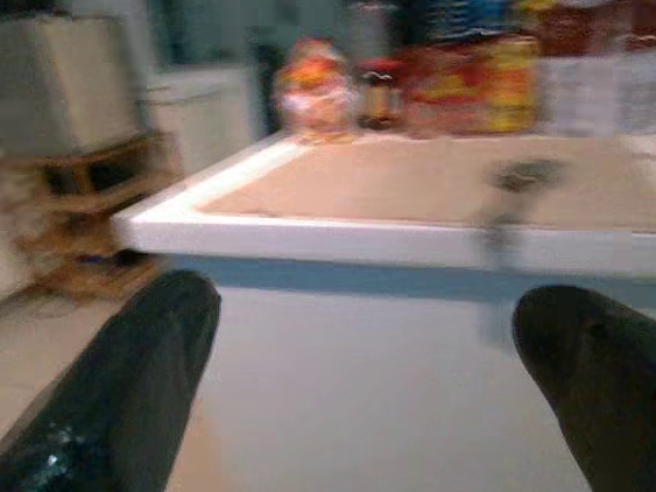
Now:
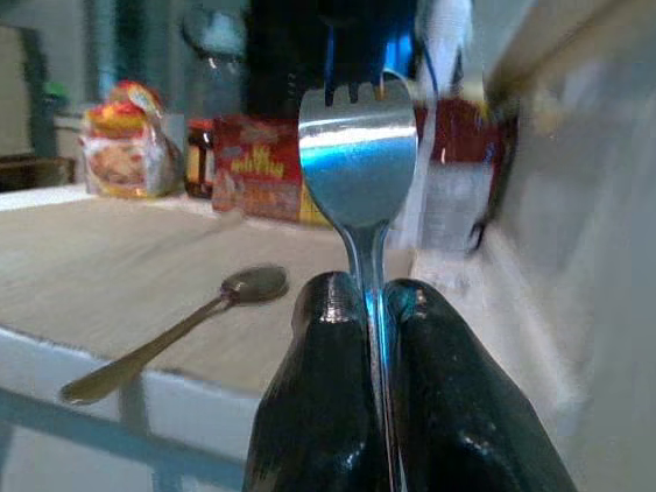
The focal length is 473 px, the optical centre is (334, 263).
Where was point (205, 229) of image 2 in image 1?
[434, 150]
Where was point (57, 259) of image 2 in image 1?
[379, 186]
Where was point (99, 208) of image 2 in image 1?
[332, 152]
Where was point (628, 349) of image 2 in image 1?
out of view
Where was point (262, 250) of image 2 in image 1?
[503, 155]
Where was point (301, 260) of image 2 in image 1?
[542, 156]
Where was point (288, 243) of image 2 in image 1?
[511, 147]
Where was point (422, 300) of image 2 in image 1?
on the gripper
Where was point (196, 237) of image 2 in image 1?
[439, 156]
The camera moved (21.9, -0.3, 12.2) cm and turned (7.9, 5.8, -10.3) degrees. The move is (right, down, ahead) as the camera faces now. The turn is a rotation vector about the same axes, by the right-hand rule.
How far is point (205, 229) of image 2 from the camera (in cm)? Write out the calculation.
Match in image 1: (434, 150)
Lens distortion: small
Corrected for the turn = (434, 150) rotated by (-7.9, -5.8, 10.3) degrees = (396, 233)
Parallax in x = 396 - 205 = 191 px
Pixels from centre = 396 - 334 = 62 px
Depth = (focal length * move right - pixels from centre * move ahead) / parallax = (473 * 21.9 - 62 * 12.2) / 191 = (10358.7 - 756.4) / 191 = 9602.3 / 191 = 50.3 cm
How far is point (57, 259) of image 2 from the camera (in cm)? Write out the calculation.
Match in image 1: (379, 186)
Lens distortion: small
Corrected for the turn = (379, 186) rotated by (-7.9, -5.8, 10.3) degrees = (338, 257)
Parallax in x = 338 - 57 = 281 px
Pixels from centre = 338 - 334 = 4 px
Depth = (focal length * move right - pixels from centre * move ahead) / parallax = (473 * 21.9 - 4 * 12.2) / 281 = (10358.7 - 48.8) / 281 = 10309.9 / 281 = 36.7 cm
